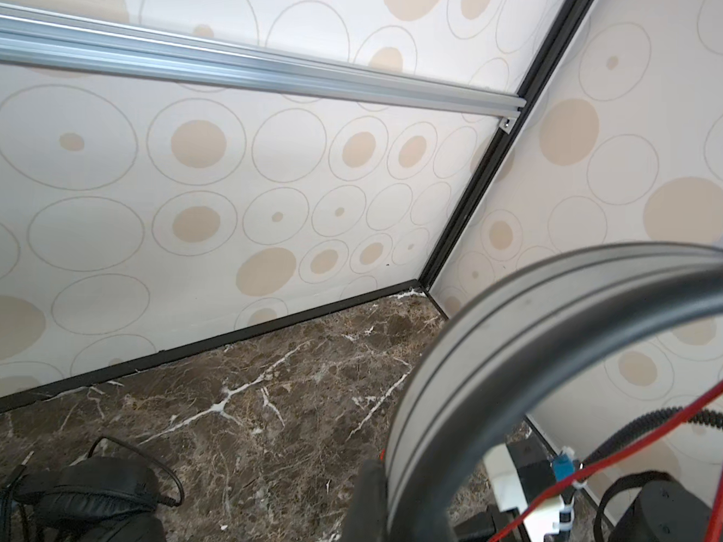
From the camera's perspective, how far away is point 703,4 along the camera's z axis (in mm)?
452

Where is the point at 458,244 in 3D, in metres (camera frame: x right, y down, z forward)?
(0.234, -0.058, 0.857)

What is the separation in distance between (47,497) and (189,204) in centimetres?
31.2

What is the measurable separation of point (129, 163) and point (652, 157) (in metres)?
0.702

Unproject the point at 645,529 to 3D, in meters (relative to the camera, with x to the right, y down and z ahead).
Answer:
(0.191, 0.163, 0.229)

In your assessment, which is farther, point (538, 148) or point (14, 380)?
point (538, 148)

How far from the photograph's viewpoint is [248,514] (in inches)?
18.90

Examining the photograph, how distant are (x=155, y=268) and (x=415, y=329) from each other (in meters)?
0.488

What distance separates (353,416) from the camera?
1.994 ft

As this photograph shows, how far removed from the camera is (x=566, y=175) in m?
0.631

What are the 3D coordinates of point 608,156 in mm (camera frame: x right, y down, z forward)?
(409, -177, 569)

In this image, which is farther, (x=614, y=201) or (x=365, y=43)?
(x=614, y=201)

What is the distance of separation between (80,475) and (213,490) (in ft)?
0.504

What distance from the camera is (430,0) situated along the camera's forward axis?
0.451 meters

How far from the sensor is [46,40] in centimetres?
29.3

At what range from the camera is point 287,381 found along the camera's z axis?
2.037 ft

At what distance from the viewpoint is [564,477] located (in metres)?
0.247

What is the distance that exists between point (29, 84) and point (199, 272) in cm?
27.9

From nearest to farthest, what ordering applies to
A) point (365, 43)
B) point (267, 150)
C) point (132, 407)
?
point (365, 43) → point (267, 150) → point (132, 407)

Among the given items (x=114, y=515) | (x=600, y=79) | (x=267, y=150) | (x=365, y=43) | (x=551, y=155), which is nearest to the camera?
(x=114, y=515)

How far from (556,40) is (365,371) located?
2.070 ft

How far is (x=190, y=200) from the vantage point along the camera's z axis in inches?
18.92

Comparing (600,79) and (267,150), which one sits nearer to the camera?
(267,150)
